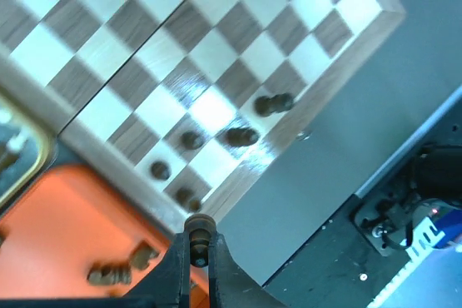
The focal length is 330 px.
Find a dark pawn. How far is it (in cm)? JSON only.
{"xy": [239, 136], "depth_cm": 26.9}
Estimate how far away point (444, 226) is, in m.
0.380
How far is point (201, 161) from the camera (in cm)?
27.2
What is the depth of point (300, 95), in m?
0.282
